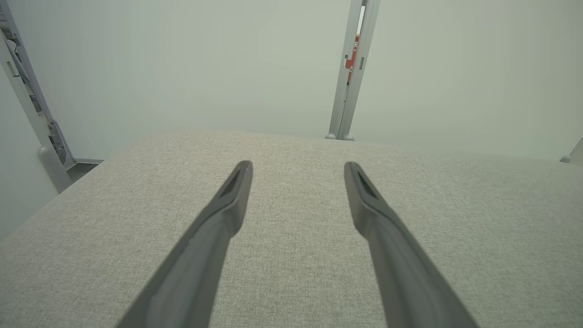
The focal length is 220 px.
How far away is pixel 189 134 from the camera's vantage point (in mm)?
449

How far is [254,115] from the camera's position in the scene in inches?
30.14

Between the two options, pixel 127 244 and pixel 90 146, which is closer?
pixel 127 244

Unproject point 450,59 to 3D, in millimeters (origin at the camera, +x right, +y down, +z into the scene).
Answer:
(483, -297, 671)

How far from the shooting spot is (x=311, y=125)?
78.6 centimetres

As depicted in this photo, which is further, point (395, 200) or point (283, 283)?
point (395, 200)

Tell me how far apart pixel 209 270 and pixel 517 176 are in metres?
0.544

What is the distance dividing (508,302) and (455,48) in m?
0.713

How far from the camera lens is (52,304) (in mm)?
166

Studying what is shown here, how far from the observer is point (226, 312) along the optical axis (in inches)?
6.87

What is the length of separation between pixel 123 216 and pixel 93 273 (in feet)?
0.231

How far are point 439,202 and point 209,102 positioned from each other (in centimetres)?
69.6

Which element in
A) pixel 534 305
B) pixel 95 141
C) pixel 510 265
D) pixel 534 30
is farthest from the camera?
pixel 95 141

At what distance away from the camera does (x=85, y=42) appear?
63.8cm

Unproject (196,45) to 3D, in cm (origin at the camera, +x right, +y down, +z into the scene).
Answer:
(-28.6, -32.9, 65.2)

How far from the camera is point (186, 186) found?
0.297 m

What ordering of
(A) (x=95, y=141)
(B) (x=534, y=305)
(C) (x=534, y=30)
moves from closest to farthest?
(B) (x=534, y=305) → (C) (x=534, y=30) → (A) (x=95, y=141)

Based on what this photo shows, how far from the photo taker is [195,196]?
281 mm

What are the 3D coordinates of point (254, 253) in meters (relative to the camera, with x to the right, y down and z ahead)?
(-0.037, 0.096, 0.218)

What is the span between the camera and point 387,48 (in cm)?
65.7

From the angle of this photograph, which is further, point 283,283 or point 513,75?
point 513,75

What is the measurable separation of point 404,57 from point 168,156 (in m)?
0.690

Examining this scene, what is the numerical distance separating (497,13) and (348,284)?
85.4 centimetres
